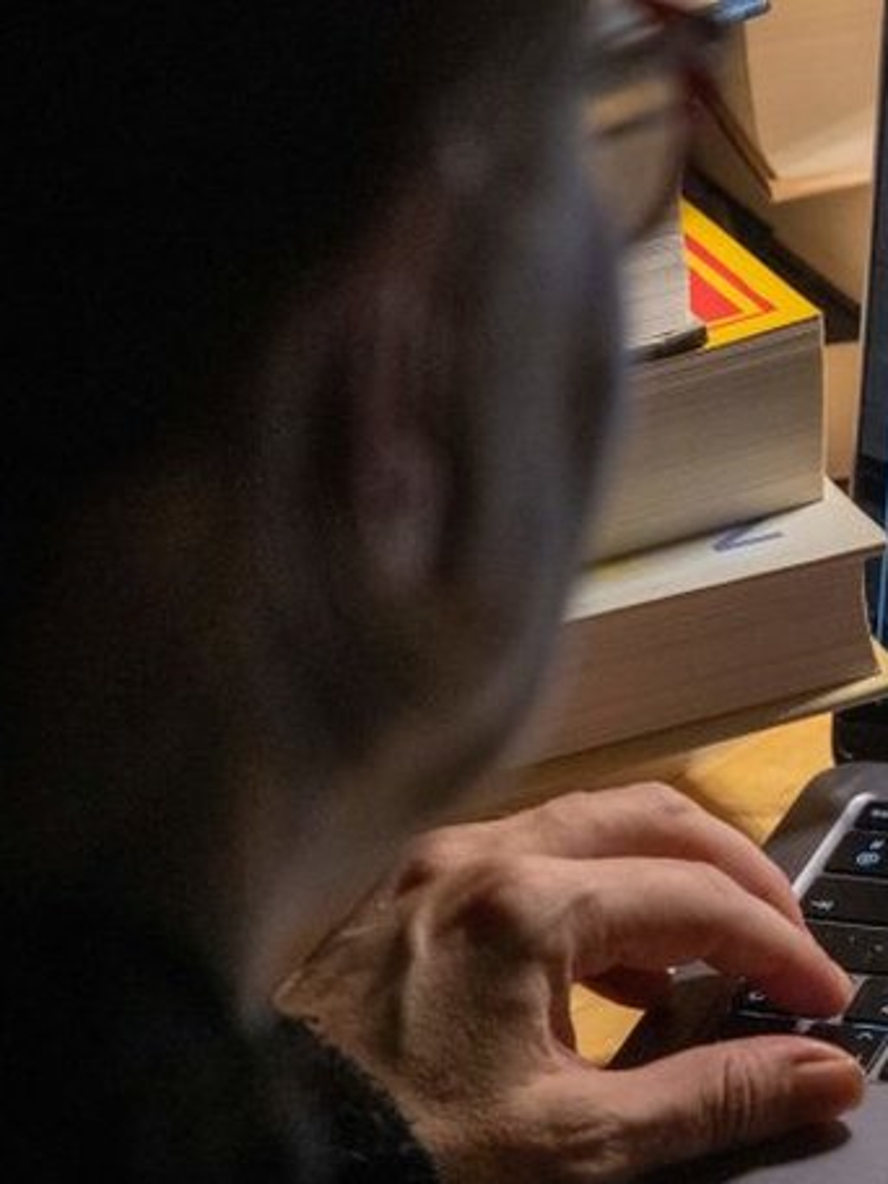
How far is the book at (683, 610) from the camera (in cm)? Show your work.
Endpoints: (525, 748), (870, 630)
Physical size ~ 7.6 cm
Size in the image = sqrt((870 - 525)**2 + (748 - 630)**2) = 365 px
Focal length ~ 7540 px
Distance = focal length * physical size / size in the image = 7540 * 7.6 / 365 = 157.0 cm
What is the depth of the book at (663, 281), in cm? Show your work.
Endpoints: (666, 214), (693, 348)
Physical size ~ 2.8 cm
Size in the image = sqrt((693 - 666)**2 + (348 - 214)**2) = 137 px
Distance = focal length * physical size / size in the image = 7540 * 2.8 / 137 = 154.1 cm
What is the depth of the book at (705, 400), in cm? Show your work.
Endpoints: (688, 202), (609, 562)
Physical size ~ 7.7 cm
Size in the image = sqrt((688 - 609)**2 + (562 - 202)**2) = 369 px
Distance = focal length * physical size / size in the image = 7540 * 7.7 / 369 = 157.3 cm
